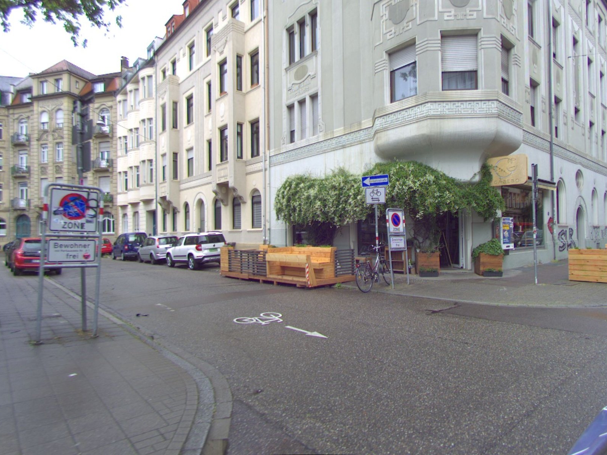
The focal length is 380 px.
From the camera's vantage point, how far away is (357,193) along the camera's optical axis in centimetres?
1300

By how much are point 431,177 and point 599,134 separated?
695 inches

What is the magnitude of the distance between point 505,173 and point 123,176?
36461mm

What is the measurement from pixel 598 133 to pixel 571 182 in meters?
6.62

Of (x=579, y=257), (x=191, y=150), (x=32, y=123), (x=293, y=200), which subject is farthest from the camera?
(x=32, y=123)

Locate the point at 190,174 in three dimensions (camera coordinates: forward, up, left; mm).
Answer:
(27450, 3707, 8154)

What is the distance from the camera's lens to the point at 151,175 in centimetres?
3212

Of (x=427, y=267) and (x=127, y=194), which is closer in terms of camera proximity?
(x=427, y=267)

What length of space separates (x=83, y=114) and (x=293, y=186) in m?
10.2

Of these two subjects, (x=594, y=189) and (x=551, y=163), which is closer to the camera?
(x=551, y=163)

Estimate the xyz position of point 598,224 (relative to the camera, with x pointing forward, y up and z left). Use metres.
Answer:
(20.76, 0.15, -16.55)

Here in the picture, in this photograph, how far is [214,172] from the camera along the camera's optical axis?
2187 cm

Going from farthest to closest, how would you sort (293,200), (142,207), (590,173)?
(142,207) → (590,173) → (293,200)

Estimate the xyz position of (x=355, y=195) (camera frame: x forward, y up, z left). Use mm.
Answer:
(13087, 1079, -1808)

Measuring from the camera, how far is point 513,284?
990cm

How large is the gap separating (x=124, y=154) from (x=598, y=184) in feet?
129

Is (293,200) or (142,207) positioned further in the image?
(142,207)

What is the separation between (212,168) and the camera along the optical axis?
22106 millimetres

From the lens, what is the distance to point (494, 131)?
11.0 m

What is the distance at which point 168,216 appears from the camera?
2958cm

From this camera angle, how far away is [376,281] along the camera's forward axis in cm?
998

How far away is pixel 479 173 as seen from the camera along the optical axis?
1173 cm

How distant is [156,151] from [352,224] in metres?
20.4
